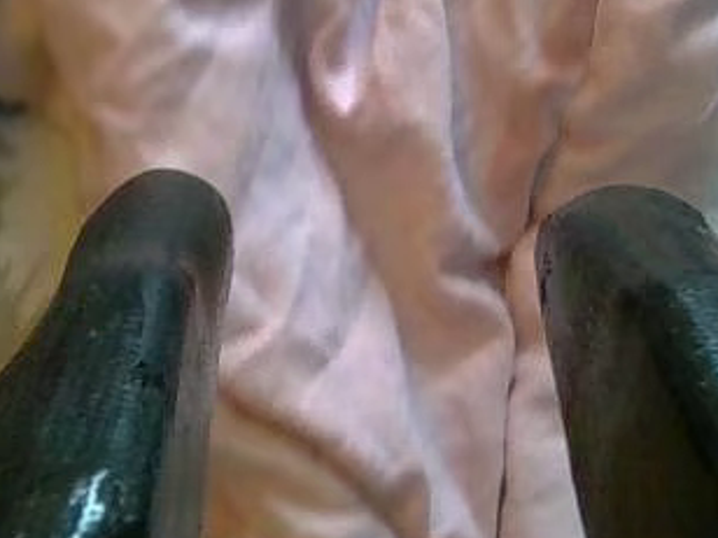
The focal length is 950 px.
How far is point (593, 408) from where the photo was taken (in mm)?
89

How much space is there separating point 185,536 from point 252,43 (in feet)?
0.53

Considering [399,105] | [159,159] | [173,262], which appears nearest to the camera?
[173,262]

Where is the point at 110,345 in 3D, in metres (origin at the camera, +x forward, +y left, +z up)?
(0.066, 0.018, -0.005)

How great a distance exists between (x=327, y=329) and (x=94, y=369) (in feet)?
0.51

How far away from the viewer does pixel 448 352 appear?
0.23 m

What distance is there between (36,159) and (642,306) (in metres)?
0.22

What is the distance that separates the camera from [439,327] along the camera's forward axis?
0.776ft

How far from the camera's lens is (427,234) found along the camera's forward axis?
23.8cm

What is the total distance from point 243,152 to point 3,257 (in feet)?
0.28

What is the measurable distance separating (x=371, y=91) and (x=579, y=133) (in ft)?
0.18

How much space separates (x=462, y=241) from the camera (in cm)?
24.0

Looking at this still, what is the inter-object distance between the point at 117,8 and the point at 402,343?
0.341ft

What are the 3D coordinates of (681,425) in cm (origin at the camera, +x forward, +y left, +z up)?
(6.6, -2.2, -1.1)

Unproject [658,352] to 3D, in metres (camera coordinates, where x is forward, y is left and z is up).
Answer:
(0.071, -0.022, -0.006)

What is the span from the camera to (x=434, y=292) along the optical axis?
23.7 cm

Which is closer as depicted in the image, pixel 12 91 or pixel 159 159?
pixel 159 159

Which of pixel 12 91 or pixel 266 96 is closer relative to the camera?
pixel 266 96

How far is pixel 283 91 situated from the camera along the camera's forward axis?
0.738 feet

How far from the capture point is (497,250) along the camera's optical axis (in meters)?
0.24

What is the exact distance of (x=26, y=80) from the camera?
261 mm

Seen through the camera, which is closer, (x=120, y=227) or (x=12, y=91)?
(x=120, y=227)

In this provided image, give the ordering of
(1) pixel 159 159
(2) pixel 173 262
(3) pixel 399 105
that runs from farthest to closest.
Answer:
(3) pixel 399 105, (1) pixel 159 159, (2) pixel 173 262
